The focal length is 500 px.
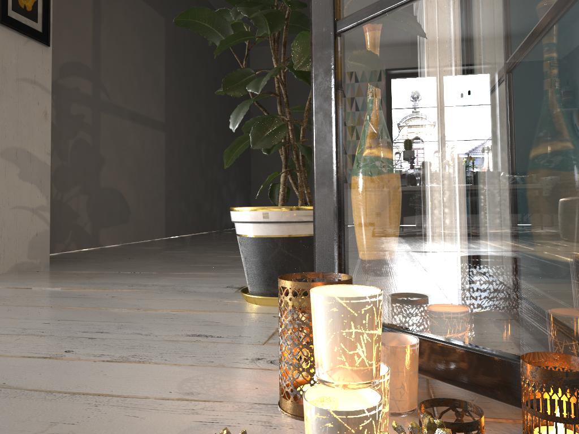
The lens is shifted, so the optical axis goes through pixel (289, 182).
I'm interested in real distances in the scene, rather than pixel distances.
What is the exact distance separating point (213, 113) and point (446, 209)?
598 centimetres

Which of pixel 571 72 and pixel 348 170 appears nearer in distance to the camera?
pixel 571 72

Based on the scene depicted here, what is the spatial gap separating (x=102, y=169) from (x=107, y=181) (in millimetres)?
120

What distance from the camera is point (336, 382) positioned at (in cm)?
52

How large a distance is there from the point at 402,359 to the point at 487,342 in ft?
0.48

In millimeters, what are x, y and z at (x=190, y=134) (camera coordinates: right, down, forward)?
(-1144, -557, 5800)

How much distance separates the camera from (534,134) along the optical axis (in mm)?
683

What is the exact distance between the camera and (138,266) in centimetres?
258

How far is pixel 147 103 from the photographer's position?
187 inches

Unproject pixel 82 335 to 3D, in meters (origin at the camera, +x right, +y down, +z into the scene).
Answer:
(-0.48, 0.36, 1.17)

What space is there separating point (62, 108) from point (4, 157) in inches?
48.1

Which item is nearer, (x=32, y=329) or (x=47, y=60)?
(x=32, y=329)

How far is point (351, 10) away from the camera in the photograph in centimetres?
100

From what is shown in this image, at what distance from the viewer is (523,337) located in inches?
27.2

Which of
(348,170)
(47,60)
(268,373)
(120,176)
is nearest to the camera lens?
(268,373)

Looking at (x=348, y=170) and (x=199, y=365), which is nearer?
(x=199, y=365)

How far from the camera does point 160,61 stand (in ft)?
16.6

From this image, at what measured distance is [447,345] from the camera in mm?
782

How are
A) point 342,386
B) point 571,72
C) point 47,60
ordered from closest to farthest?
1. point 342,386
2. point 571,72
3. point 47,60

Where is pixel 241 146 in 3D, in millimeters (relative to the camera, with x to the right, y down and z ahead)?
(-166, -128, 1740)

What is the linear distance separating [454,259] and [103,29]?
3.96 m

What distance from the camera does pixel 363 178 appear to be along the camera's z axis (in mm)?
959

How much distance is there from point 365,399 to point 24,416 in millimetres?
497
